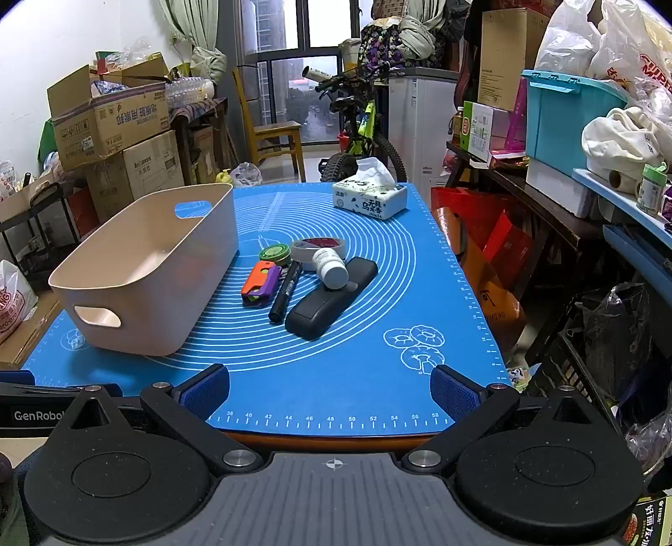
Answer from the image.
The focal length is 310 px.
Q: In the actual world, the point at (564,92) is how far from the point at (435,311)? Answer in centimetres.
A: 64.7 centimetres.
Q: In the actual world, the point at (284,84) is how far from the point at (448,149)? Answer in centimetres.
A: 228.9 centimetres.
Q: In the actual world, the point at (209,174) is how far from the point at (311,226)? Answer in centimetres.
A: 144.9 centimetres.
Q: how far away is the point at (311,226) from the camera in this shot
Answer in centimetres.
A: 58.9 centimetres.
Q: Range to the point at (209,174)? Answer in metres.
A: 1.695 metres.
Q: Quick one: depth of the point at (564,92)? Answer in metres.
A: 0.469 metres.
